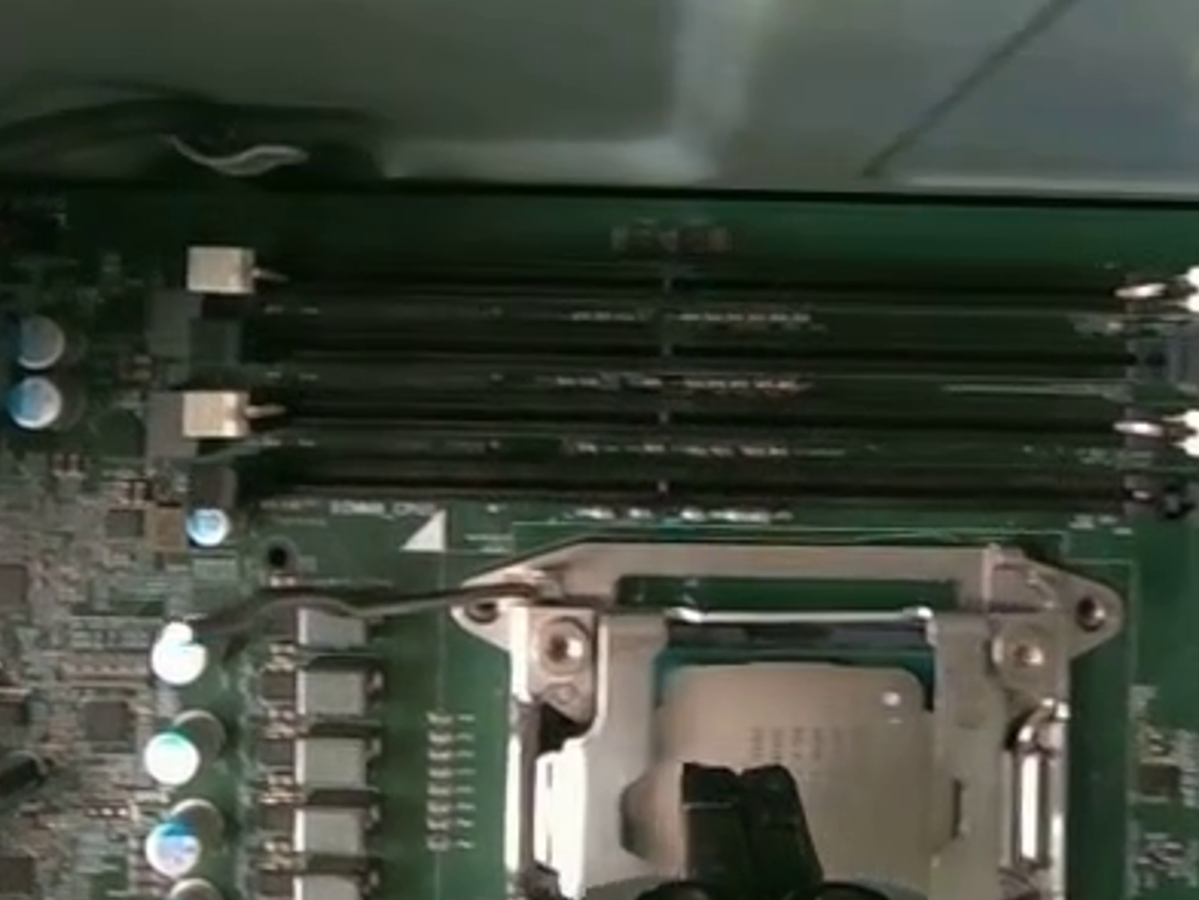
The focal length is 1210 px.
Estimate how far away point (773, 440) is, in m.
0.18
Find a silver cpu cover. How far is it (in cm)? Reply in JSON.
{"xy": [935, 773], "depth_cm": 17.9}
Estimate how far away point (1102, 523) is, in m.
0.19
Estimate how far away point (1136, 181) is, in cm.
18.0
